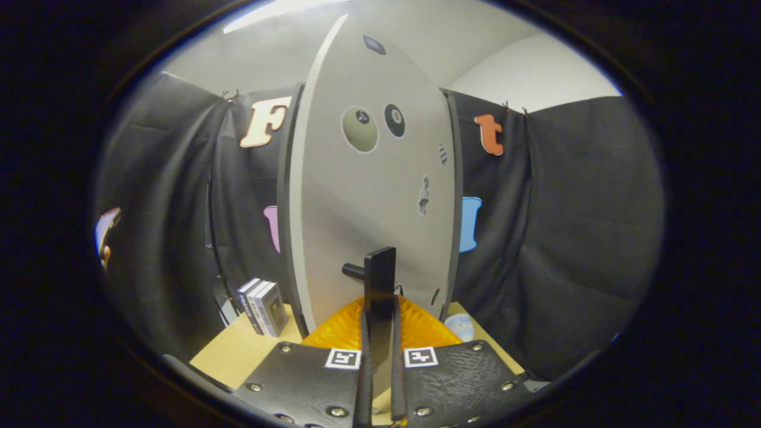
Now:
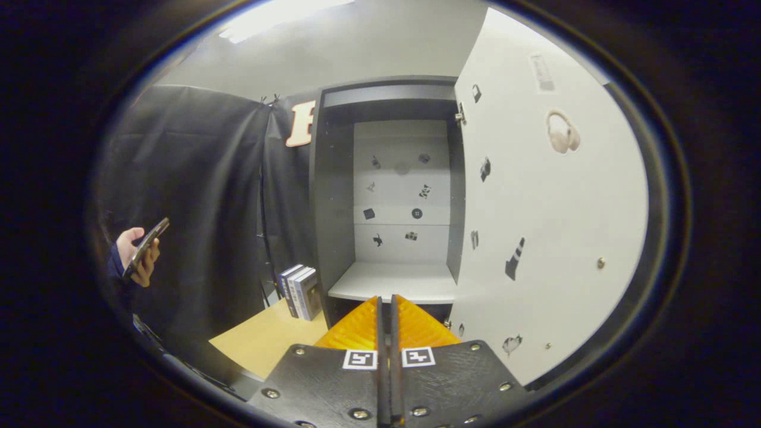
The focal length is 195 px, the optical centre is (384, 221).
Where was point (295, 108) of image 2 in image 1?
[255, 105]
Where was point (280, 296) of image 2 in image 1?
[238, 312]
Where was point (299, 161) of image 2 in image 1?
[253, 164]
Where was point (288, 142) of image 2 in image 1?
[242, 143]
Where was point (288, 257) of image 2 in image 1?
[241, 270]
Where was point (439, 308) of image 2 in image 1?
hidden
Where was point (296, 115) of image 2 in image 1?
[256, 112]
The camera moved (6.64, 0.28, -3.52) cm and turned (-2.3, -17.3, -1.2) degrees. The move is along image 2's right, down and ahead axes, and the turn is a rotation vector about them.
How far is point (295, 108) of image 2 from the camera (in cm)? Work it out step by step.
Match in image 1: (255, 105)
Lens distortion: too large to triangulate
Depth by eye ≈ 81.0 cm
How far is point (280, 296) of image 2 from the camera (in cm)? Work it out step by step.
Match in image 1: (238, 312)
Lens distortion: too large to triangulate
Depth by eye ≈ 102.0 cm
